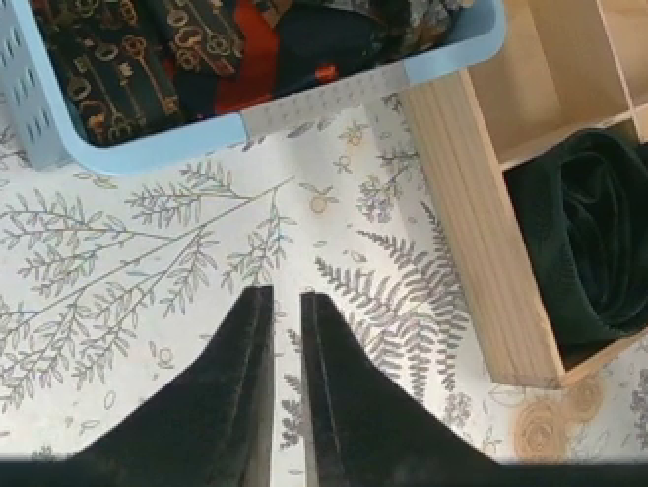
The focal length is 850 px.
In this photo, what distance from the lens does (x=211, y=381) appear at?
0.332 feet

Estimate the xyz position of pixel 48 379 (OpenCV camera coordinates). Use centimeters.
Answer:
(-11.2, 5.5, 34.4)

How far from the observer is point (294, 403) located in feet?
1.319

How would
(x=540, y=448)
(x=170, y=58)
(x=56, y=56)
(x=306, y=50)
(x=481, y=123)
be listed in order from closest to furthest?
(x=56, y=56)
(x=170, y=58)
(x=306, y=50)
(x=481, y=123)
(x=540, y=448)

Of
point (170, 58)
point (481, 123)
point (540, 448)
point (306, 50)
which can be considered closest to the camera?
point (170, 58)

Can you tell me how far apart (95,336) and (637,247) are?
284 millimetres

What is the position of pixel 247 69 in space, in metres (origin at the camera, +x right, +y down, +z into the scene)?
(-0.033, -0.075, 0.361)

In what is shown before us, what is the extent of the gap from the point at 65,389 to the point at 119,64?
5.35 inches

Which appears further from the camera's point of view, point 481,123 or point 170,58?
point 481,123

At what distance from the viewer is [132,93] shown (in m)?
0.302

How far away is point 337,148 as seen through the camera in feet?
1.396

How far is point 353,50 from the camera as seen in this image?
380 mm

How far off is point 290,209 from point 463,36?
0.376 feet

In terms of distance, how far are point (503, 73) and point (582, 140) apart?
7.4 centimetres

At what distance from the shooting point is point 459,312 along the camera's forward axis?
45.8 centimetres

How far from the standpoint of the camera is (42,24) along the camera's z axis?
33.1 centimetres

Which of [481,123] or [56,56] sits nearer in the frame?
[56,56]

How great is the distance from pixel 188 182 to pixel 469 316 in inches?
6.85

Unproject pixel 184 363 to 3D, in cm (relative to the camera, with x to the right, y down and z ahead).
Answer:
(-6.2, 5.2, 37.5)

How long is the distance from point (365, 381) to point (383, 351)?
1.091ft

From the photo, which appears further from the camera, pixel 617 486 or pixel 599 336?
pixel 599 336

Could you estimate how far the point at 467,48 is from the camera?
1.193 feet

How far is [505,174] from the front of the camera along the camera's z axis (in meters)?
0.431
